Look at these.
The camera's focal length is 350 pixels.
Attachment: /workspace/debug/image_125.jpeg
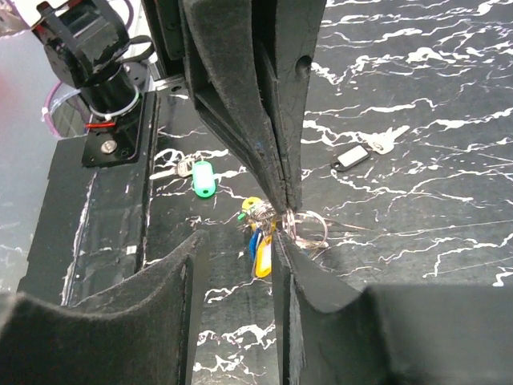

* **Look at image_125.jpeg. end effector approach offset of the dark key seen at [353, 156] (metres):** 0.190
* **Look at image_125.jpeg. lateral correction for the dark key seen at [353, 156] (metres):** right by 0.115
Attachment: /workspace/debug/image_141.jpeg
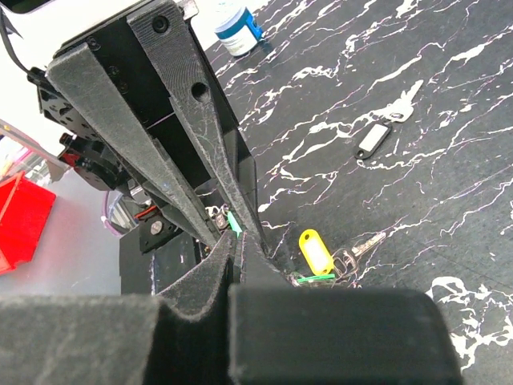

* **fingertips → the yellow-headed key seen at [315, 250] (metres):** 0.177
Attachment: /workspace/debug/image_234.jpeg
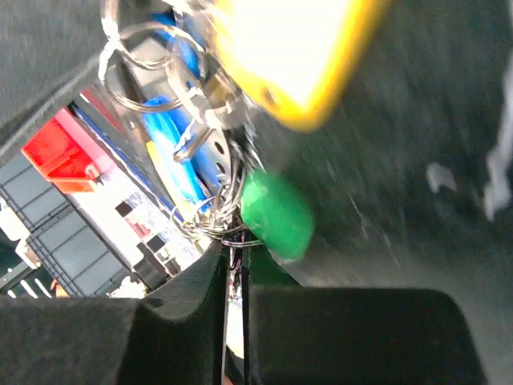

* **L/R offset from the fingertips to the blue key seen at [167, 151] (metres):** left by 0.026
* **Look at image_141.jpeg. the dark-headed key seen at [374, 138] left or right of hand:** right
